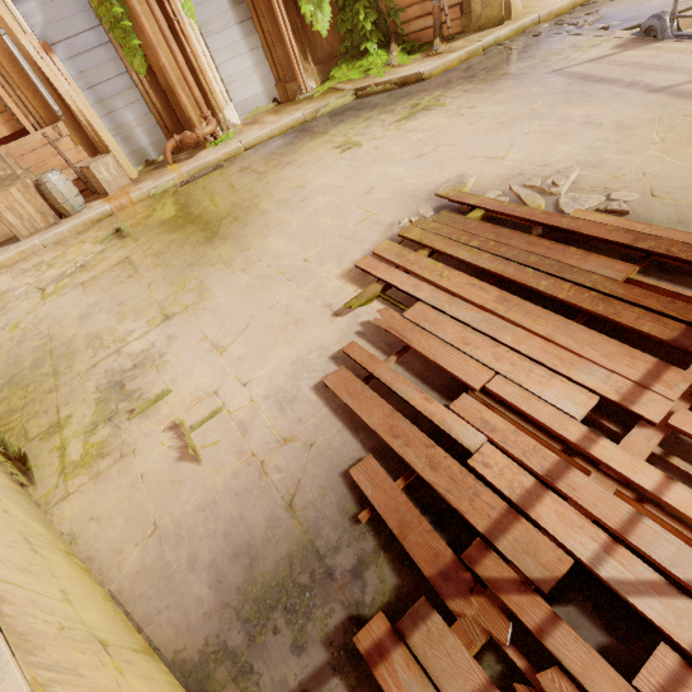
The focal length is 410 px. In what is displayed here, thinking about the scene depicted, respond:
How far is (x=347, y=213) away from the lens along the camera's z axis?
17.1ft

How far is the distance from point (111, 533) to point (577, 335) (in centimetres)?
350

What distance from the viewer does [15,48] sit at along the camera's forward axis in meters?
7.38

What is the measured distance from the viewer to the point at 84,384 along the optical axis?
428cm

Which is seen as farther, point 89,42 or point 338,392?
point 89,42

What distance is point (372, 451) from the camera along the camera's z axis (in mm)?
2729

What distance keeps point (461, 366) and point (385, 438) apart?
0.74m

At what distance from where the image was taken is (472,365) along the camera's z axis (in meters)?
2.83

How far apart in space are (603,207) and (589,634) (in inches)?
135

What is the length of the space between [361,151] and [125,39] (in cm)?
557

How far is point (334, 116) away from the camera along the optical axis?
27.7 ft

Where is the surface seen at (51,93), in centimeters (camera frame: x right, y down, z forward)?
(-593, -509, 799)

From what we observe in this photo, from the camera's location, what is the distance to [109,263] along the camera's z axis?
6.43 metres

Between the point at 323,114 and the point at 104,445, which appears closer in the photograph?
the point at 104,445

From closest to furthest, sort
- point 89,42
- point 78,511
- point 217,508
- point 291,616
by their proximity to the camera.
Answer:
point 291,616 < point 217,508 < point 78,511 < point 89,42

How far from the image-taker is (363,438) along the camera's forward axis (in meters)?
2.82

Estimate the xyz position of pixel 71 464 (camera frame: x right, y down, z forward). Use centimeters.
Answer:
(-236, 101, 350)

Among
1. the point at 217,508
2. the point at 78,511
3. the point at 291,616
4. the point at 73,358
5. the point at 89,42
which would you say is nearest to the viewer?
the point at 291,616

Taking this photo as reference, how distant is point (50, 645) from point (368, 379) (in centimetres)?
222

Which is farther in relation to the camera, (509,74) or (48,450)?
(509,74)

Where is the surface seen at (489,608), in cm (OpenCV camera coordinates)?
(66, 120, 190)

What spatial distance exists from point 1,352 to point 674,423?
7086 millimetres

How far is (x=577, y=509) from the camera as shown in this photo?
2.08m
